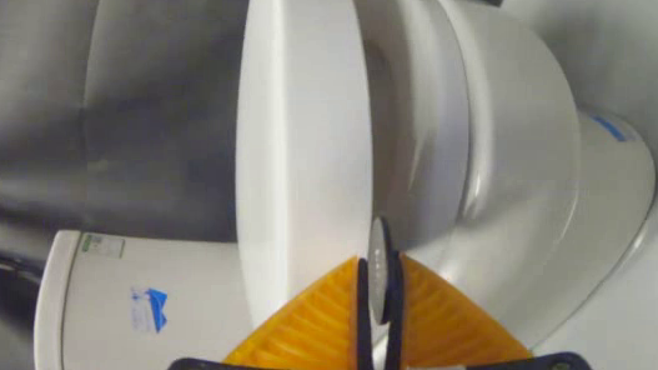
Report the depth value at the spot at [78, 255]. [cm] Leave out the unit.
51.9
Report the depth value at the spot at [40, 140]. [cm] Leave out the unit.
65.7
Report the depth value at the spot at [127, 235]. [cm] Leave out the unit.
87.3
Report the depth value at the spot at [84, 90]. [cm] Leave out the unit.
61.1
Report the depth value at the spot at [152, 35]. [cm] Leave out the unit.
56.9
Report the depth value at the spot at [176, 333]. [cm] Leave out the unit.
47.3
